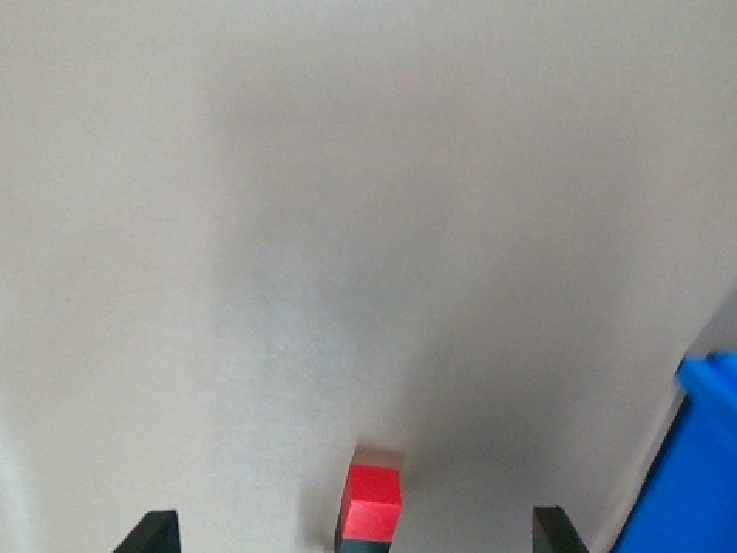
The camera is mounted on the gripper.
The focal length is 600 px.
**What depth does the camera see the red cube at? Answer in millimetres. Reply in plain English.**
The camera is 402mm from the red cube.

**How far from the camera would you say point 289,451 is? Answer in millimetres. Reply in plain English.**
The depth is 425mm.

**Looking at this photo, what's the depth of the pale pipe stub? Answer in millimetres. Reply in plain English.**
I can't see the pale pipe stub here.

